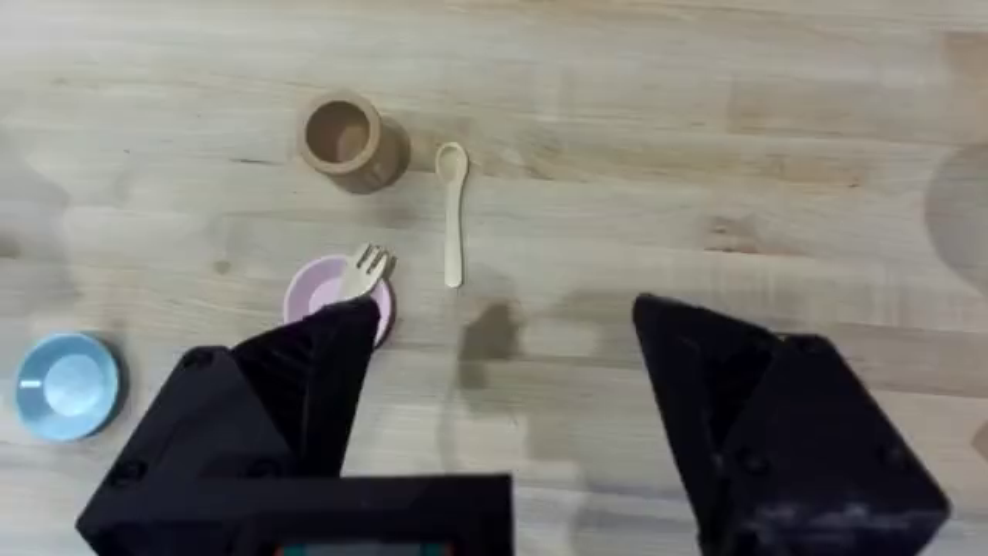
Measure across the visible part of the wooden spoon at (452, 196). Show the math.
True size ≈ 11.0 cm
Edge pixels: (452, 142), (452, 286)
Size in the image = 286 - 142 = 144 px
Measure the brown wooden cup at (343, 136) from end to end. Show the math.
True size ≈ 7.8 cm
Edge pixels: (309, 109), (397, 179)
Size in the image = √((397 - 309)² + (179 - 109)²) = 112 px
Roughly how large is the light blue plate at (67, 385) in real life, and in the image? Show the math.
True size ≈ 7.7 cm
Edge pixels: (67, 334), (67, 439)
Size in the image = 439 - 334 = 105 px
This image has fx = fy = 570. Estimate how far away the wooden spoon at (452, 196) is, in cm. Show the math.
Distance from the camera = focal length × true size / size in the image = 570 × 11.0 / 144 = 43.5 cm
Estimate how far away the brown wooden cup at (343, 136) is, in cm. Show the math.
Distance from the camera = focal length × true size / size in the image = 570 × 7.8 / 112 = 39.7 cm
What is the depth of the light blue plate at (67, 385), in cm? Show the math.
Distance from the camera = focal length × true size / size in the image = 570 × 7.7 / 105 = 41.8 cm
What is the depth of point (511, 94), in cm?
43.7
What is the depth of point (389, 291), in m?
0.422
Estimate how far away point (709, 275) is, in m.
0.415
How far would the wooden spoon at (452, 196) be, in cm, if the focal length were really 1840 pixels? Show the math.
Distance from the camera = focal length × true size / size in the image = 1840 × 11.0 / 144 = 140.6 cm
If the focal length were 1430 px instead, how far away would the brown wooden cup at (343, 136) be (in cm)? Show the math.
Distance from the camera = focal length × true size / size in the image = 1430 × 7.8 / 112 = 99.6 cm
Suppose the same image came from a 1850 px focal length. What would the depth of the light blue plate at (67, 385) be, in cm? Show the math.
Distance from the camera = focal length × true size / size in the image = 1850 × 7.7 / 105 = 135.7 cm
